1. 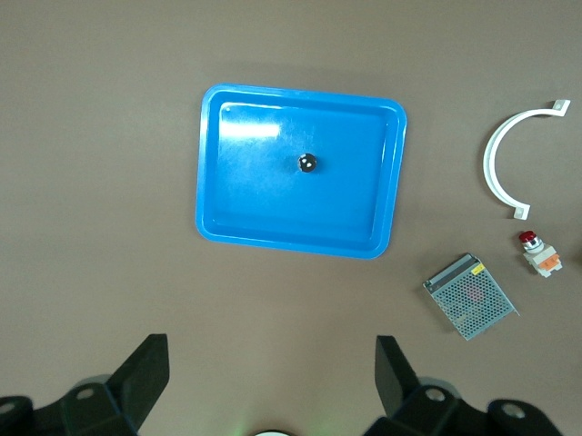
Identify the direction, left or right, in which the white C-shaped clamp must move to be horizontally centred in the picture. left
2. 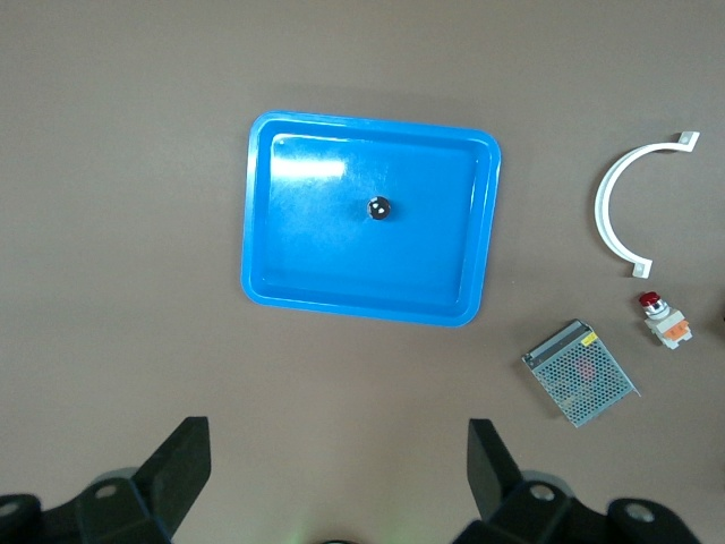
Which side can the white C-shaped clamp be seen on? right
